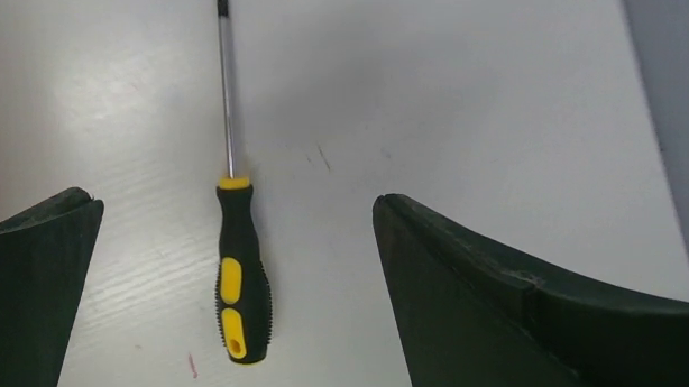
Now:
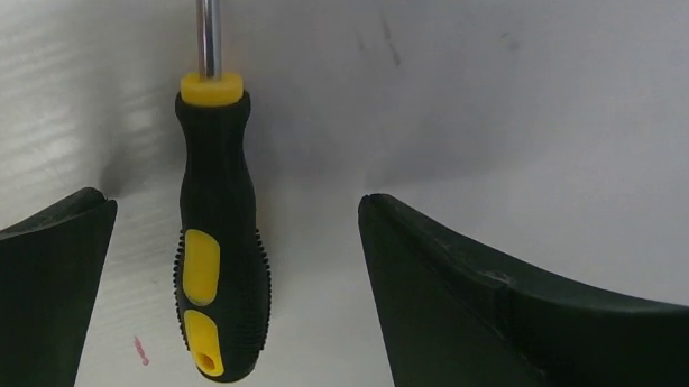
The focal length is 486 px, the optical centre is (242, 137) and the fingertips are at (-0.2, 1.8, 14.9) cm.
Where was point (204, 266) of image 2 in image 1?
[232, 279]
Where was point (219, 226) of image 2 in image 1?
[240, 253]
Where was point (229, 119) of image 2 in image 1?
[244, 194]
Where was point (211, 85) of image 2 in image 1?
[234, 179]
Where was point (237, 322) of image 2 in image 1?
[253, 321]
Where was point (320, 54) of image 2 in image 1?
[288, 163]
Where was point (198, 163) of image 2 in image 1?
[227, 219]
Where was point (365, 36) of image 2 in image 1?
[310, 153]
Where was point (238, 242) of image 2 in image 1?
[251, 262]
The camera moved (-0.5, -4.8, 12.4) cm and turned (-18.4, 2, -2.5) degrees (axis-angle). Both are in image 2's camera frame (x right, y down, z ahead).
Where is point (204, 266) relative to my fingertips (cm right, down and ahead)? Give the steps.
Same point in image 1: (232, 279)
Lens distortion: small
With the camera's turn undone = (232, 279) rotated by (18.4, -2, 2.5) degrees = (213, 118)
Disparity in y = 118 - 266 = -148 px
Pixels from centre = 118 - 137 = -19 px
Depth = (focal length * move down - pixels from centre * move ahead) / disparity = (486 * (-4.8) - (-19) * 12.4) / (-148) = (-2332.8 - (-235.6)) / (-148) = -2097.2 / (-148) = 14.2 cm
Right of the camera = (x - centre x) * depth / focal length = (204 - 242) * 14.2 / 486 = -1.1 cm
Down from the camera = (y - centre y) * depth / focal length = (266 - 137) * 14.2 / 486 = 3.8 cm
Offset = (right, down, depth) - fingertips = (-1.1, 3.8, 14.2) - (-0.2, 1.8, 14.9) = (-0.9, 2.0, -0.7) cm
Between the fingers? yes
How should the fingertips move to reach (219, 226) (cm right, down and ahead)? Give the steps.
Same point in image 1: (240, 253)
Lens distortion: small
With the camera's turn undone = (240, 253) rotated by (18.4, -2, 2.5) degrees = (222, 94)
Disparity in y = 94 - 226 = -132 px
Pixels from centre = 94 - 137 = -43 px
Depth = (focal length * move down - pixels from centre * move ahead) / disparity = (486 * (-4.8) - (-43) * 12.4) / (-132) = (-2332.8 - (-533.2)) / (-132) = -1799.6 / (-132) = 13.6 cm
Right of the camera = (x - centre x) * depth / focal length = (219 - 242) * 13.6 / 486 = -0.6 cm
Down from the camera = (y - centre y) * depth / focal length = (226 - 137) * 13.6 / 486 = 2.5 cm
Offset = (right, down, depth) - fingertips = (-0.6, 2.5, 13.6) - (-0.2, 1.8, 14.9) = (-0.4, 0.7, -1.3) cm
Between the fingers? yes
